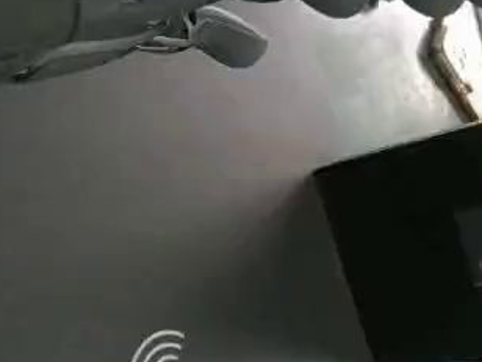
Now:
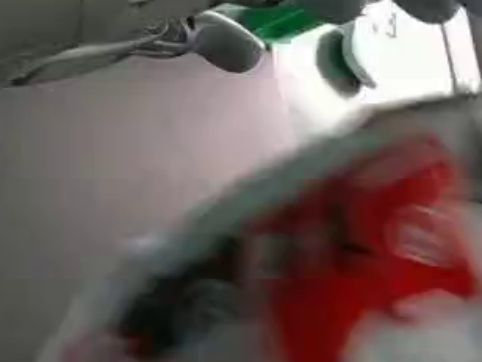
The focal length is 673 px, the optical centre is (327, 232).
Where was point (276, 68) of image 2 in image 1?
out of view
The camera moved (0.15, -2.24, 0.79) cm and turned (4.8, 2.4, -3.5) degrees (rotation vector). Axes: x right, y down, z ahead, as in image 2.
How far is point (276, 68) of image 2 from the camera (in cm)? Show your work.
Same point in image 1: out of view, so can't triangulate
Depth: about 49.8 cm
